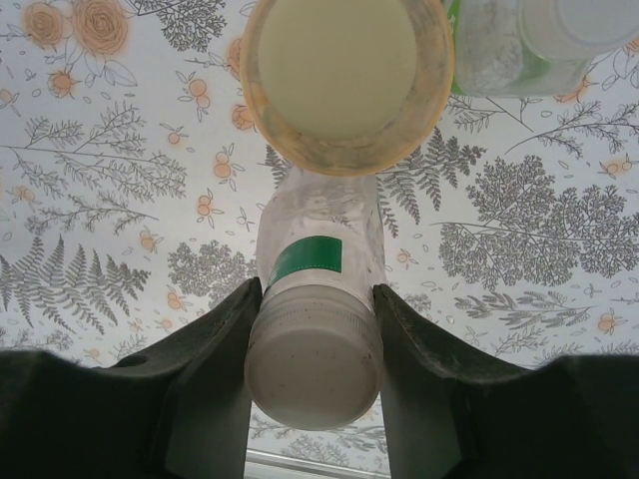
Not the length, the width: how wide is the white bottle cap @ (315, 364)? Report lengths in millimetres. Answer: 38
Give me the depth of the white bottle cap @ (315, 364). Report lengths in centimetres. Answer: 10.9
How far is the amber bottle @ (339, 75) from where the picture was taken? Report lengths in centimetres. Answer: 7.2
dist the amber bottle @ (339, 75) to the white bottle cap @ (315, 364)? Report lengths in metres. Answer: 0.075
